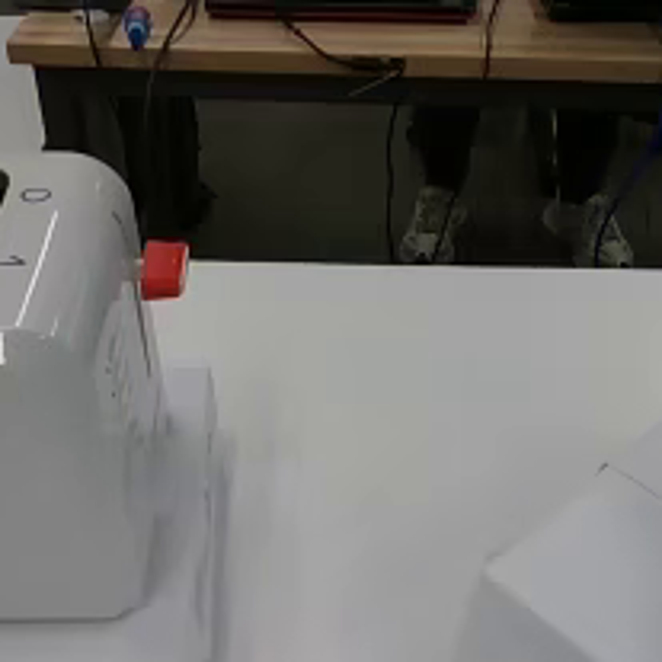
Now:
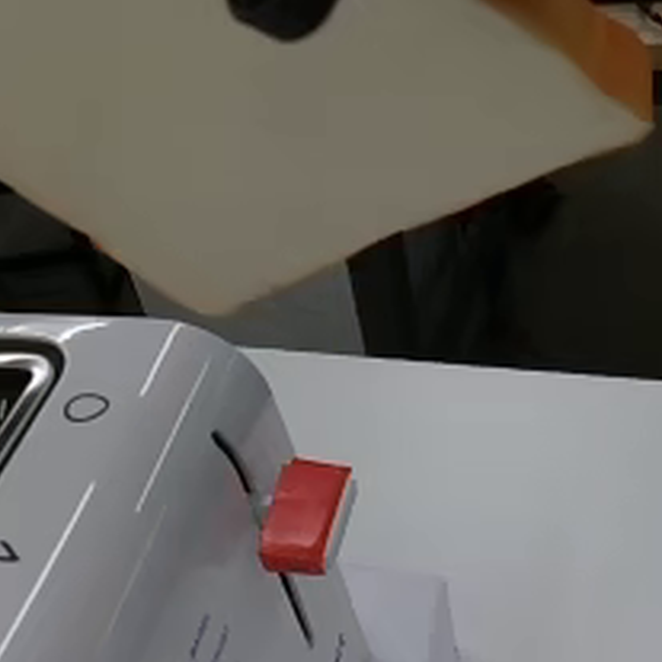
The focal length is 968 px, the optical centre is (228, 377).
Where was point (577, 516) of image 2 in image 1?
[286, 343]
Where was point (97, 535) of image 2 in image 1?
[68, 251]
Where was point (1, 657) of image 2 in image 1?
[34, 302]
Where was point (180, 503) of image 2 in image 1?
[104, 244]
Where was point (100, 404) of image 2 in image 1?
[44, 193]
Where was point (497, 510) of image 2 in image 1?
[234, 344]
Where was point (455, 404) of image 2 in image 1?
[197, 284]
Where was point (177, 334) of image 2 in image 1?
[78, 159]
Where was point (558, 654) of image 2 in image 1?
[283, 419]
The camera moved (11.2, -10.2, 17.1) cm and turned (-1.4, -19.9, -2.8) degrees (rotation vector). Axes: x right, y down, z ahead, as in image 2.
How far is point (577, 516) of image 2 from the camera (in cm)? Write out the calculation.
Same point in image 1: (286, 343)
Lens distortion: small
With the camera's turn undone = (286, 343) rotated by (1.4, 19.9, 2.8) degrees = (648, 327)
Parallax in y = 327 - 516 = -189 px
Pixels from centre = 327 - 377 = -50 px
Depth = (focal length * move down - pixels from centre * move ahead) / parallax = (968 * (-10.2) - (-50) * 17.1) / (-189) = (-9873.6 - (-855)) / (-189) = -9018.6 / (-189) = 47.7 cm
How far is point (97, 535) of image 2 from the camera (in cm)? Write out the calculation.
Same point in image 1: (68, 251)
Lens distortion: small
With the camera's turn undone = (68, 251) rotated by (1.4, 19.9, 2.8) degrees = (415, 227)
Parallax in x = 415 - 97 = 318 px
Pixels from centre = 415 - 228 = 187 px
Depth = (focal length * move right - pixels from centre * move ahead) / parallax = (968 * 11.2 - 187 * 17.1) / 318 = (10841.6 - 3197.7) / 318 = 7643.9 / 318 = 24.0 cm
